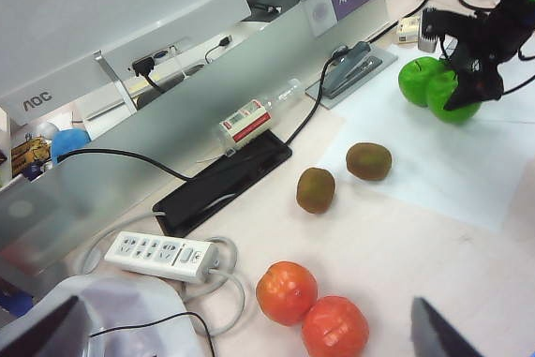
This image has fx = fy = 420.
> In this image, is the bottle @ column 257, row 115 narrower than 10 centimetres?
Yes
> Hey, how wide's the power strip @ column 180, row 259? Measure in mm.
Approximately 61 millimetres.
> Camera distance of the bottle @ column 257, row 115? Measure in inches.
I'd estimate 31.4 inches.
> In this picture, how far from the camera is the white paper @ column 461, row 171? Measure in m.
About 0.632 metres.
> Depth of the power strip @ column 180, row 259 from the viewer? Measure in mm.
Estimated at 641 millimetres.
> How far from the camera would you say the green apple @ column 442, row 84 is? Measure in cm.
Roughly 65.1 centimetres.
